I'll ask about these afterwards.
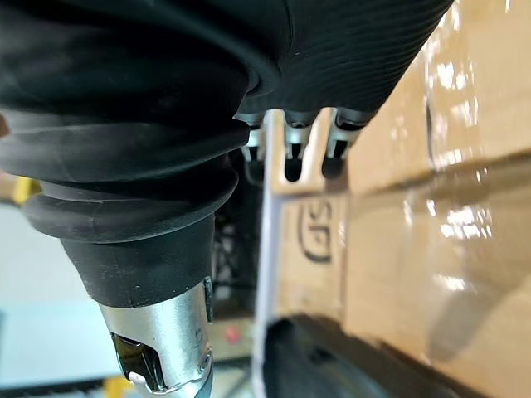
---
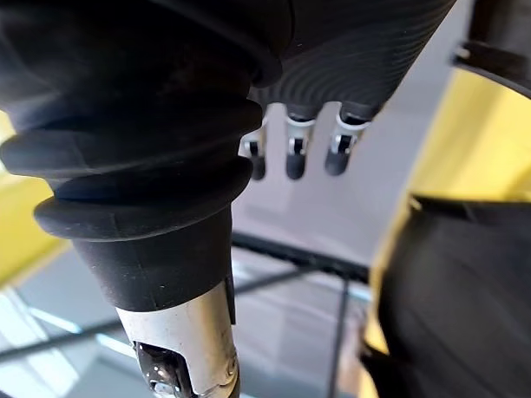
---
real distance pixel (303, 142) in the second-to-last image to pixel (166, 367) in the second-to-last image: 13.1 cm
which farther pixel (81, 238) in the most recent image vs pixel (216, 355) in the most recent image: pixel (216, 355) in the most recent image
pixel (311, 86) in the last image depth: 8.7 cm
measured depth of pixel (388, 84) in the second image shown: 8.9 cm
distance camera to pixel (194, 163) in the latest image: 6.2 cm
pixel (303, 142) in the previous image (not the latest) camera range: 15.2 cm
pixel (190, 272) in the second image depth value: 8.0 cm
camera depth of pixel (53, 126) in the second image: 4.8 cm
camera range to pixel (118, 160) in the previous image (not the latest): 4.7 cm
